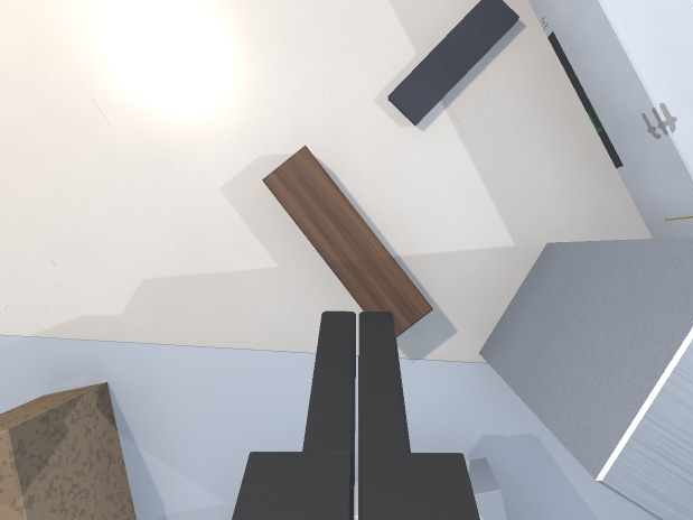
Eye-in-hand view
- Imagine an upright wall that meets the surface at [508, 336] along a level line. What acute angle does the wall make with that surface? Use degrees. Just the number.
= 0
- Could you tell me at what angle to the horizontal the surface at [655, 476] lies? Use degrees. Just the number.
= 0
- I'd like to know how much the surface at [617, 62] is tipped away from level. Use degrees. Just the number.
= 90
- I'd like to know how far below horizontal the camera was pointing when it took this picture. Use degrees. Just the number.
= 85
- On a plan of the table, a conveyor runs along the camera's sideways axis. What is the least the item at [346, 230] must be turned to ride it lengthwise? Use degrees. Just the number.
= 52
